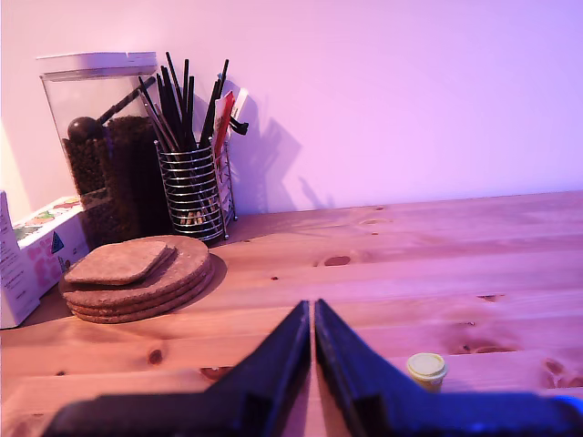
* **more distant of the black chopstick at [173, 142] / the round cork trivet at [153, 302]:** the black chopstick
